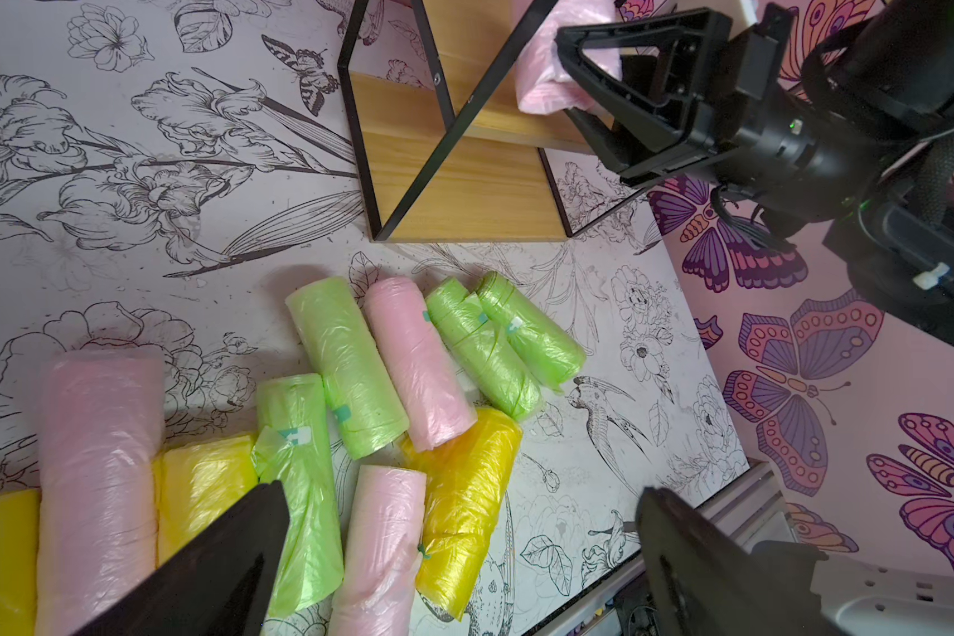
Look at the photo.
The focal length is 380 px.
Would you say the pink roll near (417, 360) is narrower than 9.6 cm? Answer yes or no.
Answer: Yes.
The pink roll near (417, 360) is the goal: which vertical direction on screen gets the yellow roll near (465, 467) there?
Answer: up
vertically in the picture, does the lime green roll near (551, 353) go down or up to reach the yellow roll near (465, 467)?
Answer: down
